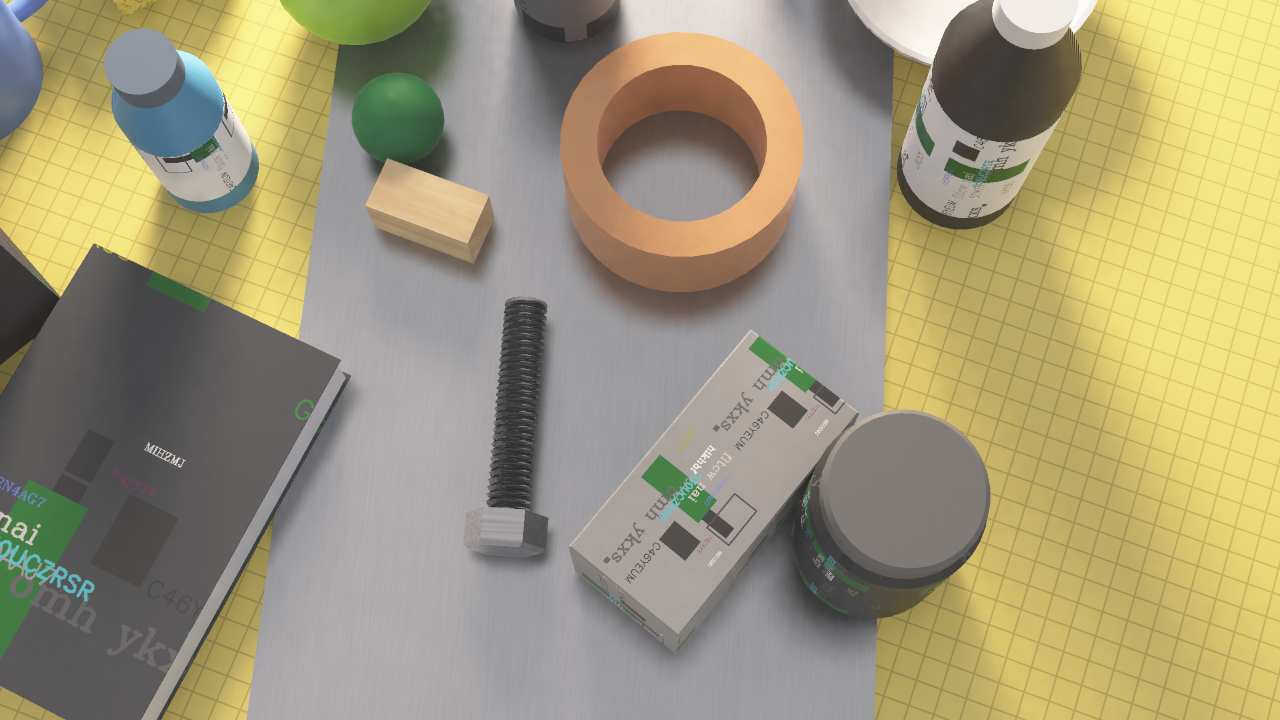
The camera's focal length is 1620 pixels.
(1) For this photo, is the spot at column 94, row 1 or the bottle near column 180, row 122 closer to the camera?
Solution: bottle near column 180, row 122
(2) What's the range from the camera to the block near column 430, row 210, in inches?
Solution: 28.9
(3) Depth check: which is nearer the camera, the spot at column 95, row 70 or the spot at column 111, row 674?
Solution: spot at column 111, row 674
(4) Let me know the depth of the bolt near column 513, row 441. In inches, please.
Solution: 27.8
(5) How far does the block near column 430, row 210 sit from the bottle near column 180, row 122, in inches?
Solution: 4.6
